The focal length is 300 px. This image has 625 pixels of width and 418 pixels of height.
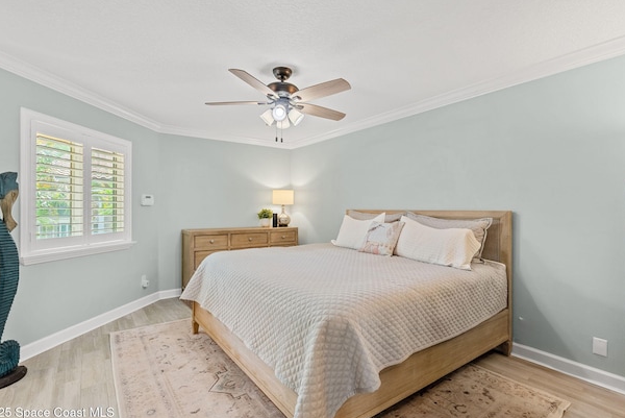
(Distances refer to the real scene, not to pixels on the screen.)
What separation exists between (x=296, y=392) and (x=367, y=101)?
2.75 meters

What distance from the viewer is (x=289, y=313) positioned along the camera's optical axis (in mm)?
1610

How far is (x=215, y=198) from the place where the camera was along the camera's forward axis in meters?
4.60

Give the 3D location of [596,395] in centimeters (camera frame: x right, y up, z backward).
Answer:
(190, -125, -206)

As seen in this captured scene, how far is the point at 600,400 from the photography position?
2004 mm

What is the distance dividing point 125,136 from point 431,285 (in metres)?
3.60

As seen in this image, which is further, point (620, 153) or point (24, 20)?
point (620, 153)

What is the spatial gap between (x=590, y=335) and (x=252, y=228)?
3.83 m

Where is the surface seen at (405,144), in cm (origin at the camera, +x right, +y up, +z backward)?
(107, 74, -349)

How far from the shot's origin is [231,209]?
15.7 ft

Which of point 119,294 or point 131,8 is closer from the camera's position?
point 131,8

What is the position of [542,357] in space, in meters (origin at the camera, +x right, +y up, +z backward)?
(1.83, -1.18, -2.44)

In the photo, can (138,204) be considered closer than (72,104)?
No

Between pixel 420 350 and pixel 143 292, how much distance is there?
3.42 m

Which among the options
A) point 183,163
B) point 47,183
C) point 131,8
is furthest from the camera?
point 183,163

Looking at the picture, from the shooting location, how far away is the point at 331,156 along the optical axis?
4.53 metres

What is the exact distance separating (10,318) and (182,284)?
203 centimetres

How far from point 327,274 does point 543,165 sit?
195 cm

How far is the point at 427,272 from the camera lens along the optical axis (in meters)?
2.21

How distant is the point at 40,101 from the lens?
8.20ft

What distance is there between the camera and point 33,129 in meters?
2.44

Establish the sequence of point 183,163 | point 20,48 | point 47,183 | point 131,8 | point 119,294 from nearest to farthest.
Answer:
1. point 131,8
2. point 20,48
3. point 47,183
4. point 119,294
5. point 183,163

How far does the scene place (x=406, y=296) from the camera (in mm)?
1769
